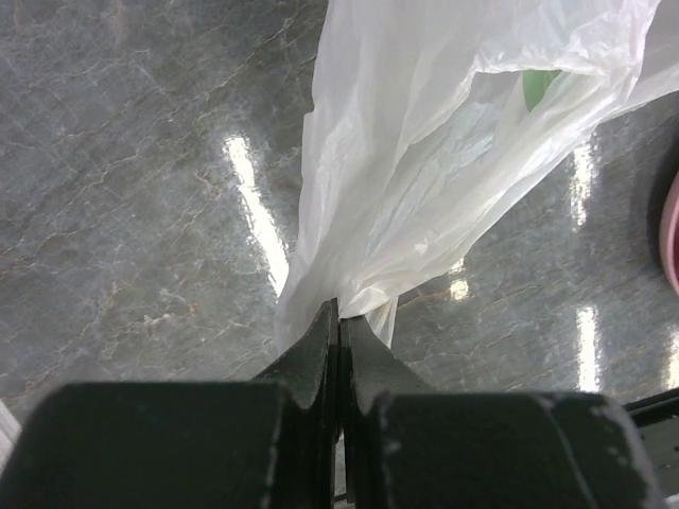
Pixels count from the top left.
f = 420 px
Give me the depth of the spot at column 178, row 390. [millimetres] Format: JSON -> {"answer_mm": 34}
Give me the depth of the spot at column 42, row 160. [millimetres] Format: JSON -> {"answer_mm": 249}
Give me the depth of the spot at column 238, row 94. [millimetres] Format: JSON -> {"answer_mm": 251}
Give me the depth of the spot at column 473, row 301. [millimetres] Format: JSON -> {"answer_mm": 329}
